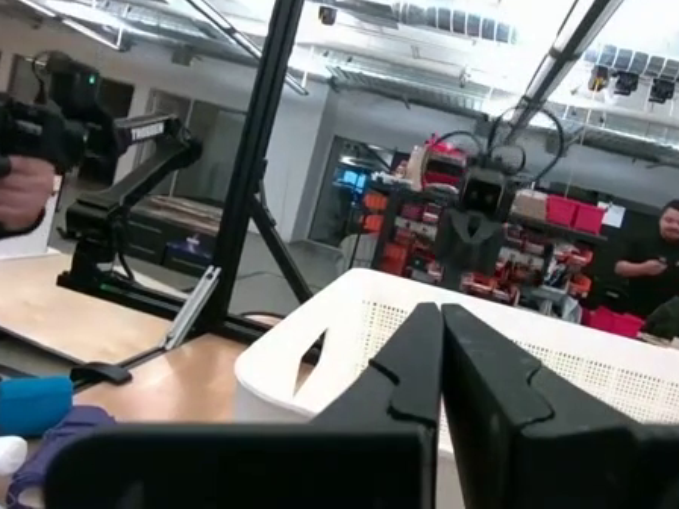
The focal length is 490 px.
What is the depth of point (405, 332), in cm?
8.7
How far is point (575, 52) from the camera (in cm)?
279.1
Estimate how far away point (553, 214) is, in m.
2.20
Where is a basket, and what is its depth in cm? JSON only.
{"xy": [664, 385], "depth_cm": 40.2}
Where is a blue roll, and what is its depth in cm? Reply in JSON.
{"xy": [31, 400], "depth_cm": 42.1}
